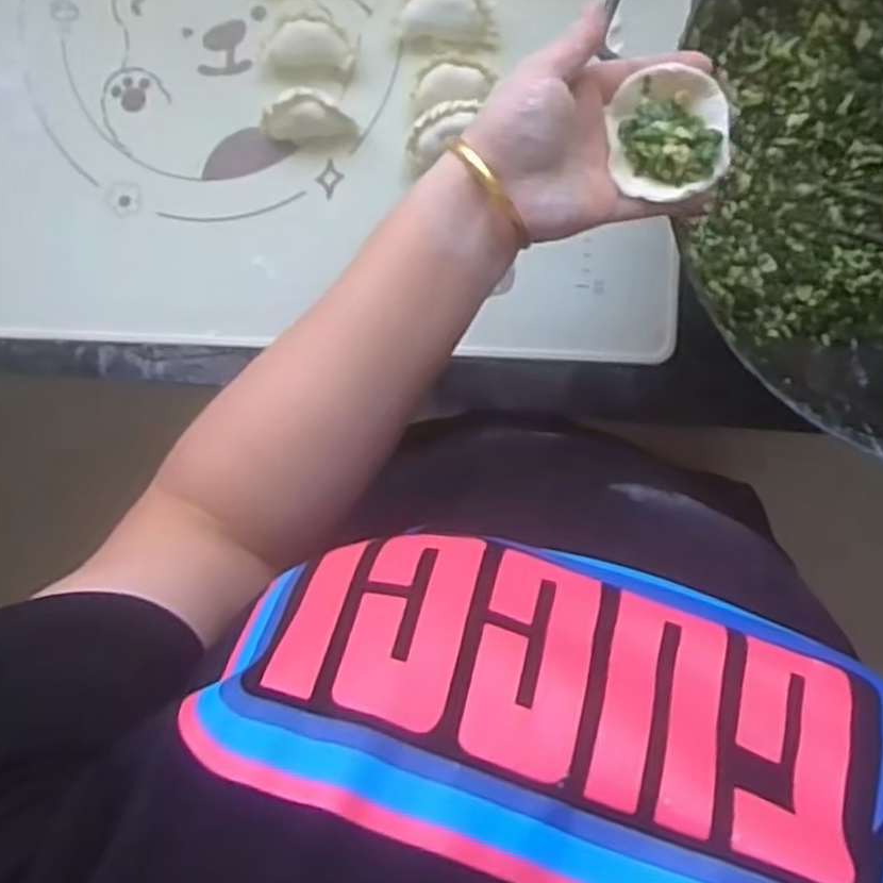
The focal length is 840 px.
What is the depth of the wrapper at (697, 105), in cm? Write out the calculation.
Edges: (665, 62), (665, 204)
Actual span: about 6.8 cm
Span in pixels = 204 - 62 = 142 px
Distance = focal length * actual span / span in pixels = 840 * 6.8 / 142 = 40.2 cm
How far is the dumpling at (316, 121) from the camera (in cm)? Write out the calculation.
Edges: (260, 127), (357, 125)
Actual span: about 6.3 cm
Span in pixels = sqrt((357 - 260)^2 + (127 - 125)^2) = 97 px
Distance = focal length * actual span / span in pixels = 840 * 6.3 / 97 = 54.6 cm
